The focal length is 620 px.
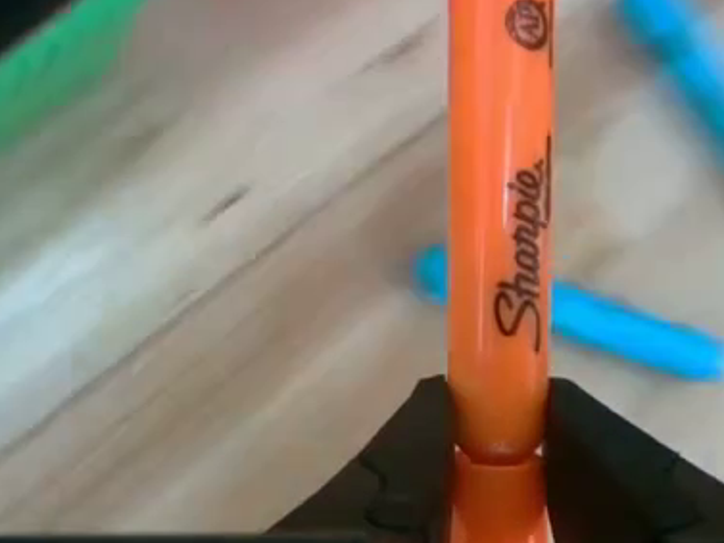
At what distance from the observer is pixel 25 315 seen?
16.0 centimetres

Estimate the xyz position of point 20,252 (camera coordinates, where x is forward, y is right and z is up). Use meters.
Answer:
(0.162, -0.082, 0.004)

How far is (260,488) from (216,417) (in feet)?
0.074

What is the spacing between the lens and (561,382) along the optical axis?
9.9 centimetres

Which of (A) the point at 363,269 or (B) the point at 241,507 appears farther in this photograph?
(A) the point at 363,269

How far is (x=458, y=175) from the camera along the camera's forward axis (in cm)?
9.6

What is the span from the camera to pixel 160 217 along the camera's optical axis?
0.173 m

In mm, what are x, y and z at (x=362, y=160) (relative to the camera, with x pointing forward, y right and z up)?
(192, 1, 34)

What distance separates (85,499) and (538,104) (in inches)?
5.50

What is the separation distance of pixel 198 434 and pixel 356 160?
0.090m

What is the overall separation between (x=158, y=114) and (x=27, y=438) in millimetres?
88

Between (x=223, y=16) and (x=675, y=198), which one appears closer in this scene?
(x=223, y=16)

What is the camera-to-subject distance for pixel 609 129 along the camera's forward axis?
0.735ft

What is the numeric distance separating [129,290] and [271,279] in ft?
0.118

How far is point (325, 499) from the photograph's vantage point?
0.065 metres

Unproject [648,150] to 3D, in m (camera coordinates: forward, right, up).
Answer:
(0.229, 0.110, 0.047)

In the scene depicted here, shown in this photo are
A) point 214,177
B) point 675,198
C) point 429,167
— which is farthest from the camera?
point 675,198

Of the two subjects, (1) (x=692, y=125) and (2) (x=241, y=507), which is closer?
(2) (x=241, y=507)

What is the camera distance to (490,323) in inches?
3.62

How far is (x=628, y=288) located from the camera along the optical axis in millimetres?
217

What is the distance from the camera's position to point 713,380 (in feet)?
0.734

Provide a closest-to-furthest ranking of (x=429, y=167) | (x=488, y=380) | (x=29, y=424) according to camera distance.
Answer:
(x=488, y=380) < (x=29, y=424) < (x=429, y=167)

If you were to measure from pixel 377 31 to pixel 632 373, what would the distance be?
0.145 m
